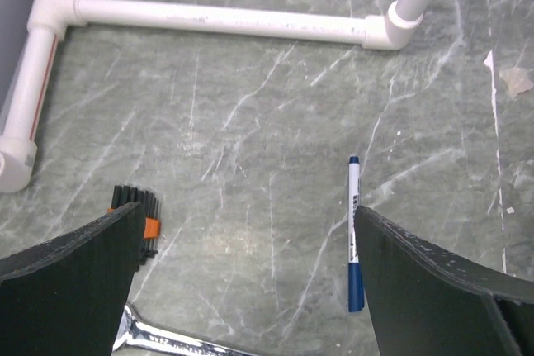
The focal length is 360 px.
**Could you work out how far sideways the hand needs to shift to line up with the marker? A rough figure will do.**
90 millimeters right to line up with the marker.

